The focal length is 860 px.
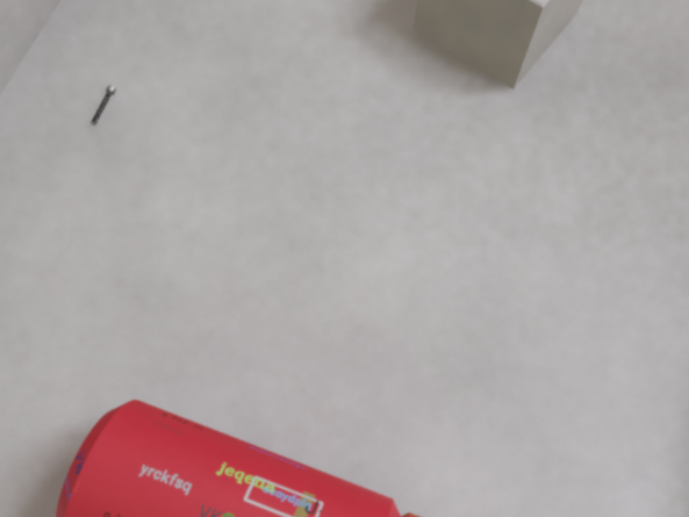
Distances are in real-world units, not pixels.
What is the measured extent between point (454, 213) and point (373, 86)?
79mm

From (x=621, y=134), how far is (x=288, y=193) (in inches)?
6.43

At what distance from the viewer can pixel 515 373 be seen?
367mm

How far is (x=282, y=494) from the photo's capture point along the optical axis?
0.287 metres

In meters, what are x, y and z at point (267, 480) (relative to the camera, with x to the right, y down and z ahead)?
(-0.026, 0.076, 0.290)

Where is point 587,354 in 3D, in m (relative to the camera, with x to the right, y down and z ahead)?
(0.104, 0.041, 0.372)

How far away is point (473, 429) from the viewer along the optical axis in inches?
14.03

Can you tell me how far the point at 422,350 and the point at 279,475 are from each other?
0.332 feet

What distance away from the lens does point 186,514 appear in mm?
280

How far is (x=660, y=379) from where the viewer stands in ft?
1.209

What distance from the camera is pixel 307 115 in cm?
41.8

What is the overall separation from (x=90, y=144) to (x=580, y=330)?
243mm

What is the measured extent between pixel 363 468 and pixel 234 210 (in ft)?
0.431

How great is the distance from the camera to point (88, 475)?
0.930 ft

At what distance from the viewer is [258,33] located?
0.438 meters

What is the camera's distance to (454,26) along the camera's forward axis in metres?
0.419

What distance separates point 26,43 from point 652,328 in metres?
0.328

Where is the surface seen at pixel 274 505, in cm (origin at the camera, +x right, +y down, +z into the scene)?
(-2.3, 8.2, 28.3)
